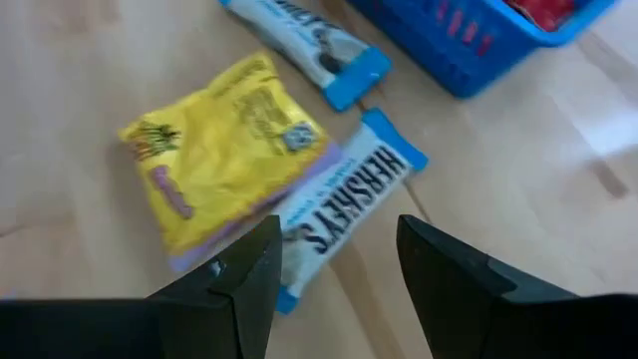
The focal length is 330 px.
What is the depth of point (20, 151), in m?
0.146
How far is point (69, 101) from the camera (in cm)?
15.5
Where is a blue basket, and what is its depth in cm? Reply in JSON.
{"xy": [469, 38], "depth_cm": 12.0}
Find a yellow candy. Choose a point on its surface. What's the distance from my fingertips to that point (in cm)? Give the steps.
Where the fingertips would meet: pixel (348, 232), depth ≈ 10.9 cm
Yellow candy: pixel (226, 145), depth ≈ 12.4 cm
Ahead = object depth - fingertip depth = 12.4 - 10.9 = 1.5 cm
Right of the fingertips ≈ -4.5 cm
Down from the fingertips ≈ -3.1 cm
Total distance = sqrt(ahead^2 + right^2 + down^2) = sqrt(1.5^2 + (-4.5)^2 + (-3.1)^2) = 5.7 cm
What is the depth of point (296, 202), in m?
0.125
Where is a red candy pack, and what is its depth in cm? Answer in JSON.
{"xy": [539, 15], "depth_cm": 15.8}
